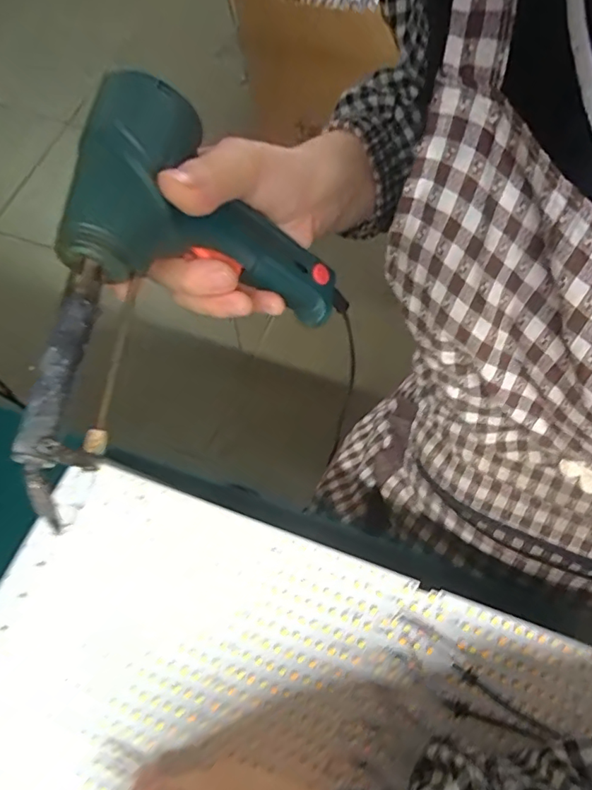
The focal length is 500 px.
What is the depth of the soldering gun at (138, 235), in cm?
22.3
